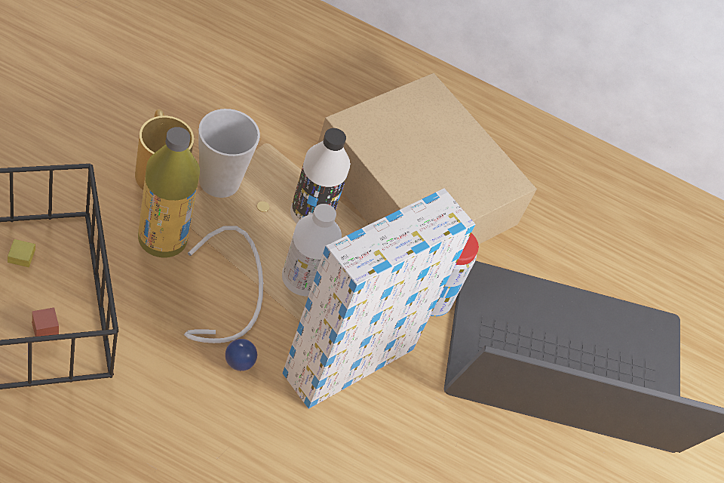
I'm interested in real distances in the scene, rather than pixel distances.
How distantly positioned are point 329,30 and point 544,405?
76.3cm

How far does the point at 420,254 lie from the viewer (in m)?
1.438

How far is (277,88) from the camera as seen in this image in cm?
194.4

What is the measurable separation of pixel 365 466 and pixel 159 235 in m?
0.418

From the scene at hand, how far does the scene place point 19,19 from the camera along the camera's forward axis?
1.909 m

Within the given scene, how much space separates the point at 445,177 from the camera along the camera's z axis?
1.789 meters

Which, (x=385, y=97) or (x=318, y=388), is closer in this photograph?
(x=318, y=388)

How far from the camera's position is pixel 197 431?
1571 mm

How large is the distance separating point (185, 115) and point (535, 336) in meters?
0.624

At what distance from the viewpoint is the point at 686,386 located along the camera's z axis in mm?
1782

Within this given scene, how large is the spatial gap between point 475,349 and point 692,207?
1.662ft

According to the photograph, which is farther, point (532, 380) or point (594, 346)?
point (594, 346)

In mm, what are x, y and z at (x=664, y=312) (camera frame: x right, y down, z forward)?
(454, 107, 1837)

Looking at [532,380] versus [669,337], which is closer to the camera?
[532,380]

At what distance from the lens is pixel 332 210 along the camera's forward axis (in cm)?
162.7

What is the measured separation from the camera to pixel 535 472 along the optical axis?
5.393ft

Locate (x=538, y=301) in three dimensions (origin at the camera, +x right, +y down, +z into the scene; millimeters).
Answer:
(258, 88, 1797)
